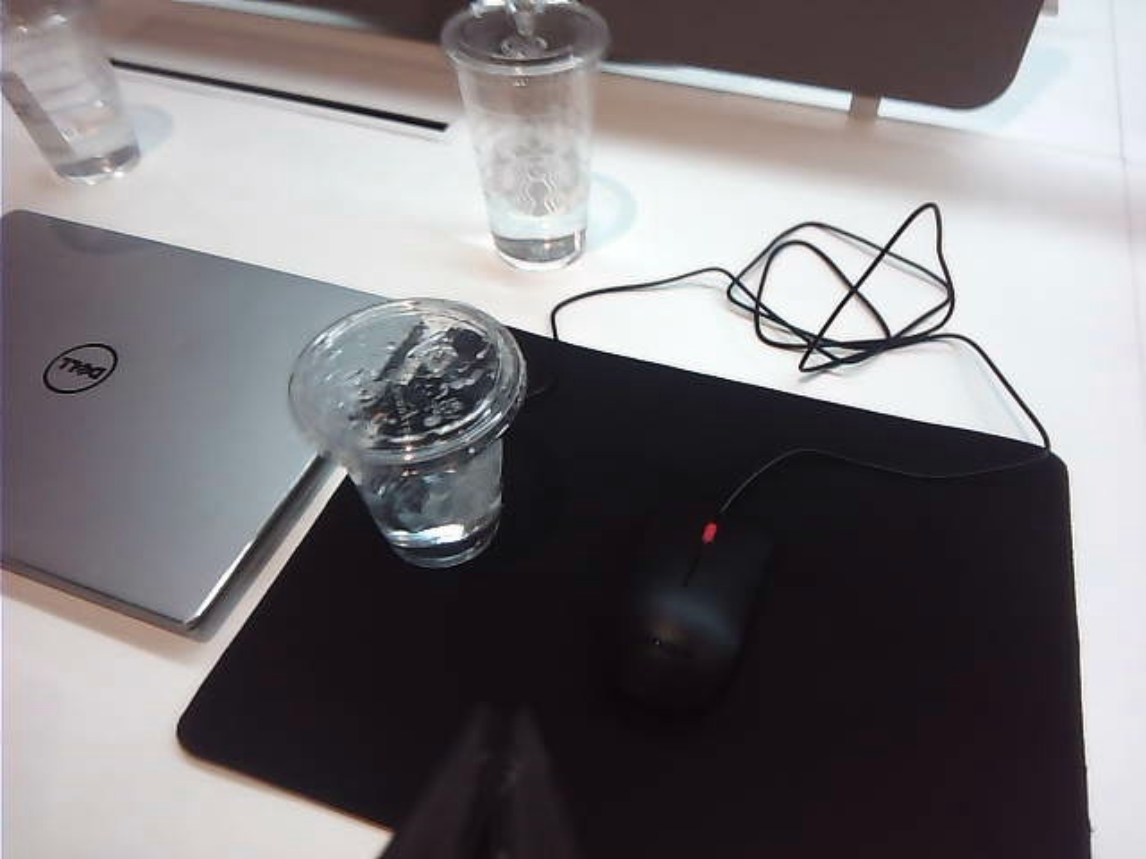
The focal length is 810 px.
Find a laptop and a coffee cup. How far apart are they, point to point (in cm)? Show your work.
Laptop: at (145, 412), depth ≈ 45.0 cm
Coffee cup: at (416, 439), depth ≈ 31.7 cm
Gap in the image plane ≈ 17.6 cm
Depth gap = 45.0 - 31.7 = 13.3 cm
Straight-line distance = √(gap in the image plane² + depth gap²) = √(17.6² + 13.3²) = 22.1 cm
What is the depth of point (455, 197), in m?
0.62
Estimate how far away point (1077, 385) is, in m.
0.48
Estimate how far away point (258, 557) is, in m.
0.40
